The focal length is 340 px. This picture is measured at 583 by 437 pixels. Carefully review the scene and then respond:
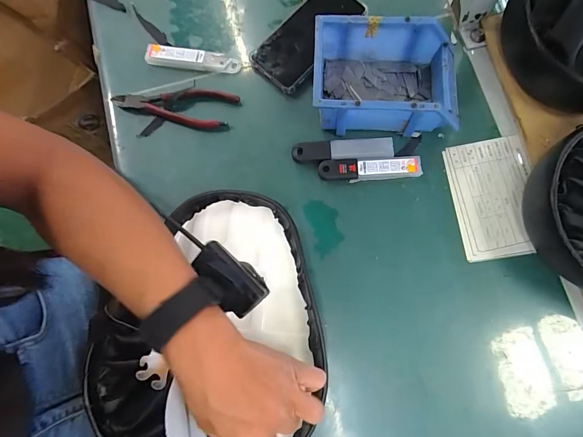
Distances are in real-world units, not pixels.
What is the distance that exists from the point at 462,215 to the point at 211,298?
317 millimetres

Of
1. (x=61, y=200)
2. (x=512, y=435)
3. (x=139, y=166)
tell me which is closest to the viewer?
(x=61, y=200)

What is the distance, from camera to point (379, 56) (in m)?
0.45

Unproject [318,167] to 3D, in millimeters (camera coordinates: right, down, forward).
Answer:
(37, -66, 437)

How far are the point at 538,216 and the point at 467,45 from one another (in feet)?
0.88

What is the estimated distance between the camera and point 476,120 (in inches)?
17.04

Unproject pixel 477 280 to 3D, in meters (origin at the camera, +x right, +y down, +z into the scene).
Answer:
(0.227, 0.075, 0.393)

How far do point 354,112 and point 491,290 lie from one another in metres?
0.27

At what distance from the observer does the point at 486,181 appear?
418 mm

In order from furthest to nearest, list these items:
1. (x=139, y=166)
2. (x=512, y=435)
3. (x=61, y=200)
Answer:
1. (x=139, y=166)
2. (x=512, y=435)
3. (x=61, y=200)

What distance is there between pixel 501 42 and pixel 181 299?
505 millimetres

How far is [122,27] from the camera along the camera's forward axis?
521 millimetres

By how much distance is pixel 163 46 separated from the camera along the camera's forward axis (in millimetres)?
490

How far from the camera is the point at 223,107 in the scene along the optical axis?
0.47m

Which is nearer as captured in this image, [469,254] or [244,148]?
[469,254]

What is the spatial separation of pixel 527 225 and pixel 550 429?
0.755ft

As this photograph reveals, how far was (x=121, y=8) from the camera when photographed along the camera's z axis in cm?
52.8

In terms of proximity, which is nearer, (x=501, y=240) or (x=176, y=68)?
(x=501, y=240)

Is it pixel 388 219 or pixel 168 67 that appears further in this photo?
pixel 168 67

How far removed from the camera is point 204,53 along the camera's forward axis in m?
0.49

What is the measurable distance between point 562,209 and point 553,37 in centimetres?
20.4

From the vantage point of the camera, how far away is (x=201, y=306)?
27.2 cm

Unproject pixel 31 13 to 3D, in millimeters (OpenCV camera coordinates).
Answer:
(-406, -324, 585)
